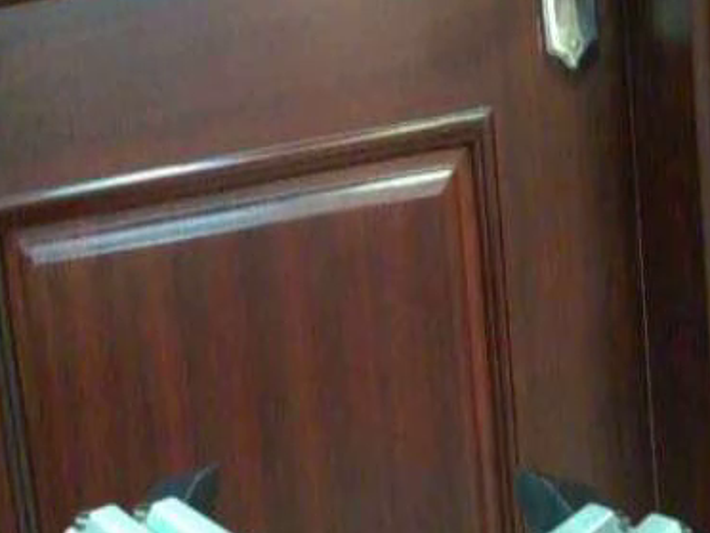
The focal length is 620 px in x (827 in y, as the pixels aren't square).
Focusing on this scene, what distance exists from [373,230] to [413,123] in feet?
0.26

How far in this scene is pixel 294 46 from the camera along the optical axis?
0.55m

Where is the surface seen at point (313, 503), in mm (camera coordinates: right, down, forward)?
(-38, 165, 579)

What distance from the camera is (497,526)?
581mm

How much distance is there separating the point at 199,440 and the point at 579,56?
0.42 meters

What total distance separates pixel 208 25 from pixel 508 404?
14.54 inches

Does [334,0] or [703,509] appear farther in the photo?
[334,0]

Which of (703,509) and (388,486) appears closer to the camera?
(703,509)

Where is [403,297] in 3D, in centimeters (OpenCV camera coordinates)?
(4.4, 2.1, 56.5)

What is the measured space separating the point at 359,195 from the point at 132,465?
282mm

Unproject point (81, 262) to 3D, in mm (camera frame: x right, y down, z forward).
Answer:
(-249, -2, 561)

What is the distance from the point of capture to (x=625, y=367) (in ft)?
1.86

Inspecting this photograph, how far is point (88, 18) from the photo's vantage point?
0.55 meters

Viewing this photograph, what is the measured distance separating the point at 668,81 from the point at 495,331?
0.21m

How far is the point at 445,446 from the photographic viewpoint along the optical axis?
57.5 cm

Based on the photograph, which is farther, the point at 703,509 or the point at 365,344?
the point at 365,344

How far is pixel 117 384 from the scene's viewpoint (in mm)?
569

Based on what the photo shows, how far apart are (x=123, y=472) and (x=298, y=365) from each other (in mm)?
182

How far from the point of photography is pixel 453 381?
570 millimetres

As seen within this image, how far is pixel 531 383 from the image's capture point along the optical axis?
22.45 inches

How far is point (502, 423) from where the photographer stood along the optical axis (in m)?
0.57
